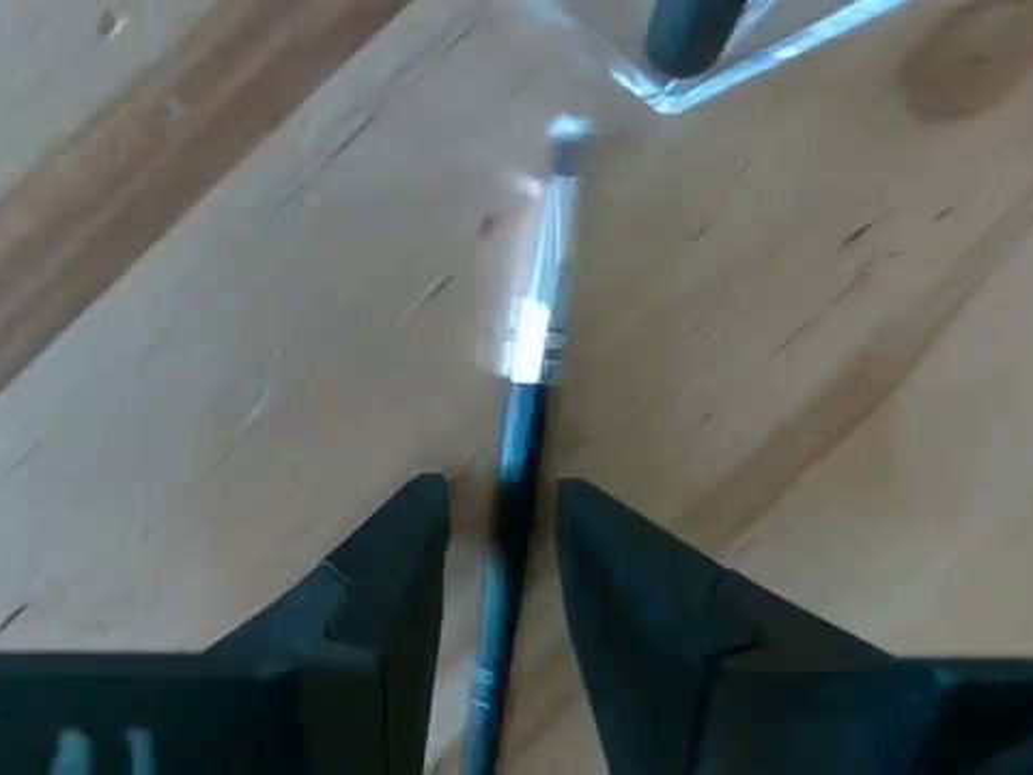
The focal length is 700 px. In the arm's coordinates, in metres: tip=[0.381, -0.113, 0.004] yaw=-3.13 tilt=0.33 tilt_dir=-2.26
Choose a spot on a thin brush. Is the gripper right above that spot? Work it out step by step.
Thin brush: at (511, 466)
Going straight down, the gripper lands at: (511, 517)
Gap right in the image ≈ -0.003 m
Gap up in the image ≈ 0.010 m
Image right, in the arm's axes = (cos(yaw), sin(yaw)) = (cos(-3.13), sin(-3.13)) = (-1.000, -0.012)
Image up, in the arm's axes = (-sin(yaw), cos(yaw)) = (0.012, -1.000)
Move = gap right · image right + gap up · image up = -0.003 · (-1.000, -0.012) + 0.010 · (0.012, -1.000) = (0.003, -0.010) m
Goal = tip + move = (0.381, -0.113) + (0.003, -0.010) = (0.384, -0.123) m
Length of the move = √(0.003² + (-0.010)²) = 0.010 m
Lined up (within 0.02 m)? 0.010 < 0.02, so yes
